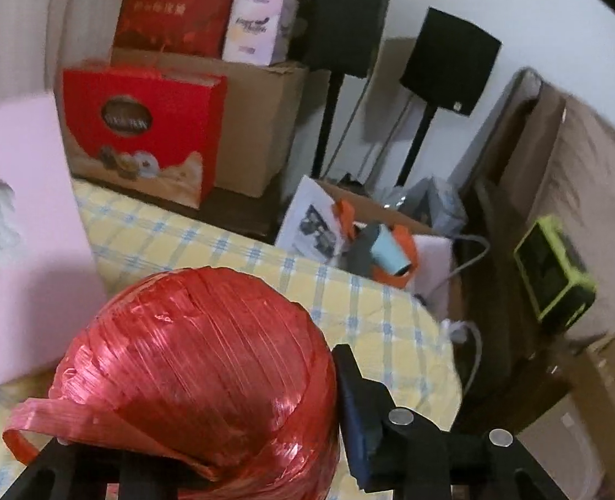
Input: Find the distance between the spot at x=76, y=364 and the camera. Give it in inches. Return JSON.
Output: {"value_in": 2.7}
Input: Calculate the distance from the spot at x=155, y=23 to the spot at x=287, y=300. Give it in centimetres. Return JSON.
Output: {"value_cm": 65.9}
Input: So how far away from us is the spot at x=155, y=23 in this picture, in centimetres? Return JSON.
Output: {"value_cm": 49.5}
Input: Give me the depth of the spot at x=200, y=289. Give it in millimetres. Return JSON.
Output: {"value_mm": 91}
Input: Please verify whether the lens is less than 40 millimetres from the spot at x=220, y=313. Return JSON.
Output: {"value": false}
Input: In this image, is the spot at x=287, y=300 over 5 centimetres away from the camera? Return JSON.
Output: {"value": true}
